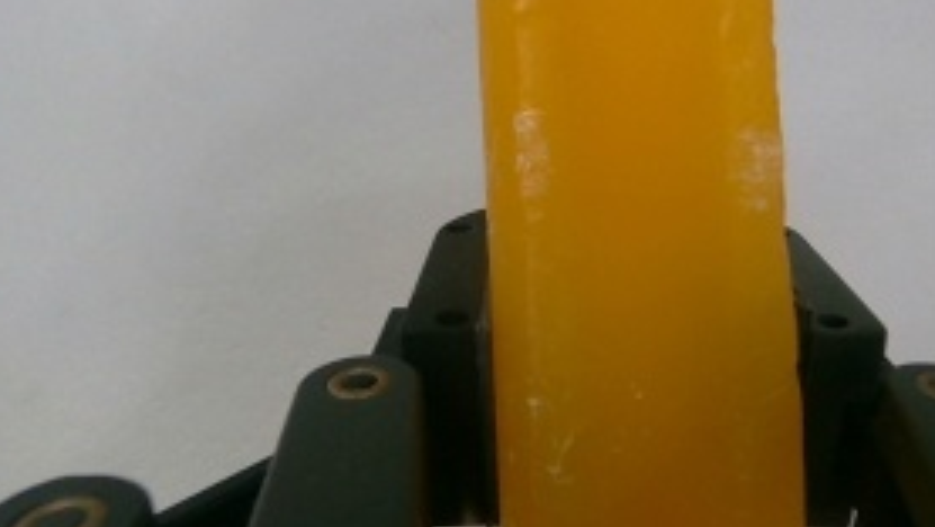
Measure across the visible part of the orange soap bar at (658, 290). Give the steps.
True size ≈ 3.2 cm
Edge pixels: (490, 299), (787, 284)
Size in the image = √((787 − 490)² + (299 − 284)²) = 297 px
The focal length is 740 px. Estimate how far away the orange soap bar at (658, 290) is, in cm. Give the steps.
Depth = focal length × true size / size in the image = 740 × 3.2 / 297 = 8.0 cm
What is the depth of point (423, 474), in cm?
6.7
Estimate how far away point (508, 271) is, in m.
0.080
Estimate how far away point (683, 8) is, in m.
0.081
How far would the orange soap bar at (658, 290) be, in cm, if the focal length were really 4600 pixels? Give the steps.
Depth = focal length × true size / size in the image = 4600 × 3.2 / 297 = 49.6 cm
